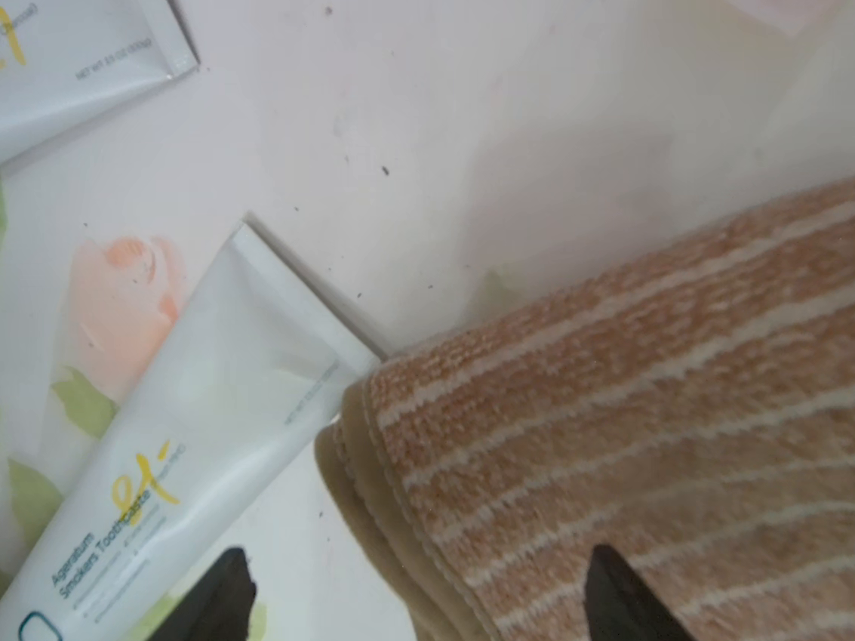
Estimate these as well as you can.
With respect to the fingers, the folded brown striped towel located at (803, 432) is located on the right.
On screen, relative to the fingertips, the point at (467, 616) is lower.
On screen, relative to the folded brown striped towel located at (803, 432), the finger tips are lower.
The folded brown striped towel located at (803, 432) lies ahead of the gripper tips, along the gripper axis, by 1.4 cm.
